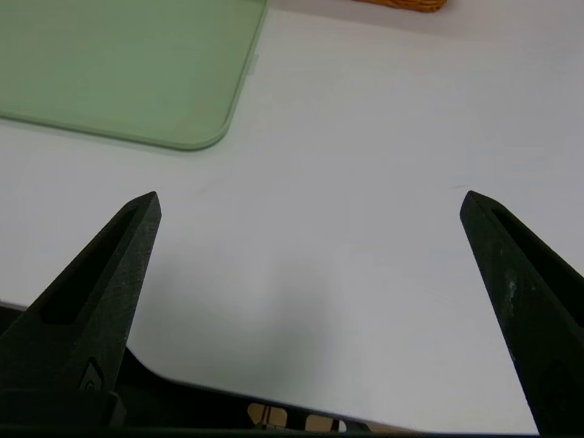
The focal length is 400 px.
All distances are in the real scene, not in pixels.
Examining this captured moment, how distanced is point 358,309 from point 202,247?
0.389ft

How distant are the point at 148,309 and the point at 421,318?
185 mm

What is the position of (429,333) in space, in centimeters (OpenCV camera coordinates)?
(9.3, 7.7, 26.9)

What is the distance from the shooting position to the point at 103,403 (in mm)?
55

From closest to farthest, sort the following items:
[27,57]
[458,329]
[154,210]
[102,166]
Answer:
[154,210] < [458,329] < [102,166] < [27,57]

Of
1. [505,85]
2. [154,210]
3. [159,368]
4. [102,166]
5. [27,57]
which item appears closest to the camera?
[154,210]

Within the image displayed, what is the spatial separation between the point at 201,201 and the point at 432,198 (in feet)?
0.610

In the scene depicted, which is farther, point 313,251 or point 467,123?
point 467,123

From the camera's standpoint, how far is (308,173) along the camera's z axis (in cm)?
32.6

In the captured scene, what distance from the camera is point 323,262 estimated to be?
0.943 feet

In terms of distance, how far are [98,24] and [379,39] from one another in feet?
0.960

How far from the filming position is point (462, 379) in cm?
25.6

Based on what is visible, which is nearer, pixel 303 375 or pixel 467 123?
pixel 303 375

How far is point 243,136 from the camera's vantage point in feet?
1.113

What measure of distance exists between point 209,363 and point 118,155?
0.602ft

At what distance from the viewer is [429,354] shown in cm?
26.2

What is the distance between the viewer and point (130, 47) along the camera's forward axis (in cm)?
37.9

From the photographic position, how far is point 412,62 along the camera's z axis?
41.2cm

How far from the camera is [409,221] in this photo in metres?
0.313

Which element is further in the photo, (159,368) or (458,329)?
(458,329)

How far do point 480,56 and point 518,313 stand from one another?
0.419 metres

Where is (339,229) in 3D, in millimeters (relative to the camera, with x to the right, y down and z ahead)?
(36, 8, 303)

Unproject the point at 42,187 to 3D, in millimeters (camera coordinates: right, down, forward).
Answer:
(-192, -24, 294)
